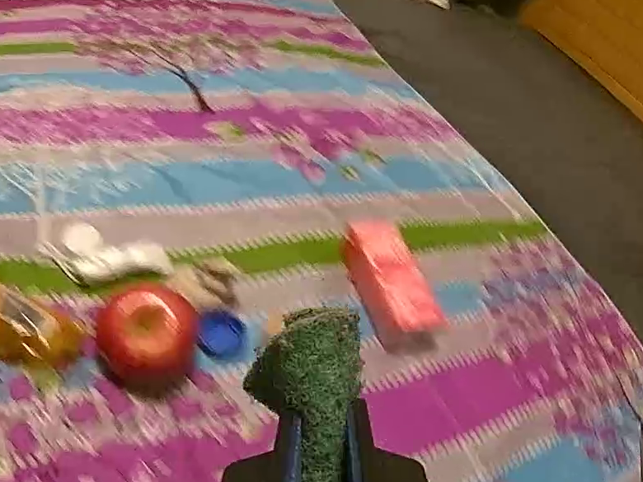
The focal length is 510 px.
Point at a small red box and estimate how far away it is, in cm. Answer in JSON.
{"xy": [396, 294], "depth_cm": 46.6}
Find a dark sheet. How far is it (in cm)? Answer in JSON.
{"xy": [593, 171], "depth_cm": 92.1}
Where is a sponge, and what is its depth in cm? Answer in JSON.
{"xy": [309, 369], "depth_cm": 11.6}
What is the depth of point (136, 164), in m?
0.52
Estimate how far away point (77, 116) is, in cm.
53.2
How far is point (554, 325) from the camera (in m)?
0.58
